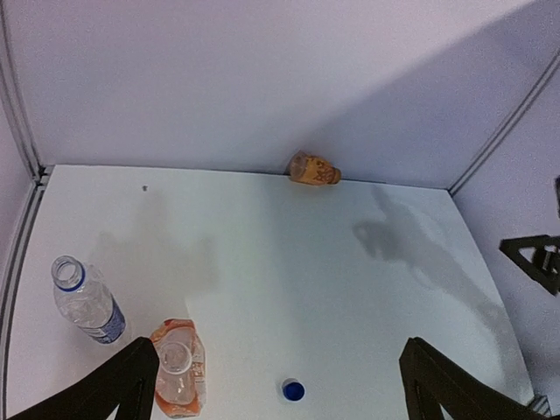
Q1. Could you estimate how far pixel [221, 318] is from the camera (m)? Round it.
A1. 0.44 m

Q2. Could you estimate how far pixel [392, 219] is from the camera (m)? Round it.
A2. 0.70 m

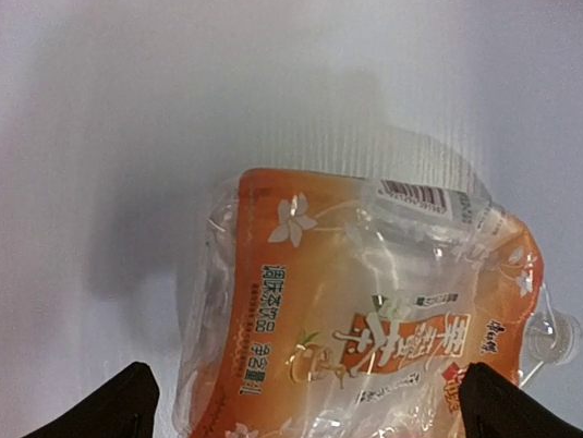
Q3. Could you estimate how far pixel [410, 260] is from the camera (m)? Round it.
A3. 0.12 m

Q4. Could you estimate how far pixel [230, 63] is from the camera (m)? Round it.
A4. 0.16 m

